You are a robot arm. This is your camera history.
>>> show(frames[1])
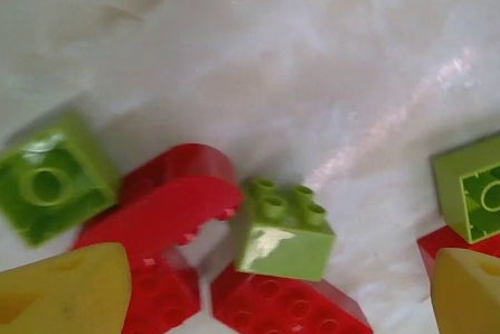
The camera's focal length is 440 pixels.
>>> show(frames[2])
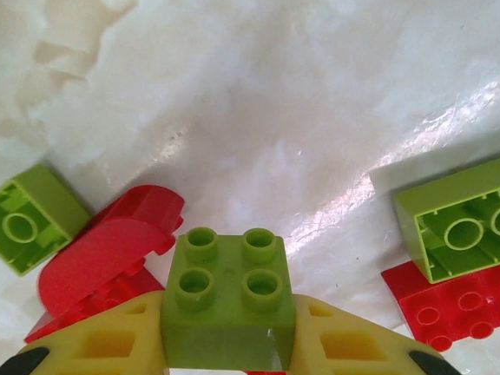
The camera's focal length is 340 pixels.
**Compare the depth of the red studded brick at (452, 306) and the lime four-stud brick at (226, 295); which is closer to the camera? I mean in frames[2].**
The lime four-stud brick

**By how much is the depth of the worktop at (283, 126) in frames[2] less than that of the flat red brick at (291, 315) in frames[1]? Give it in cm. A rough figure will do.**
4cm

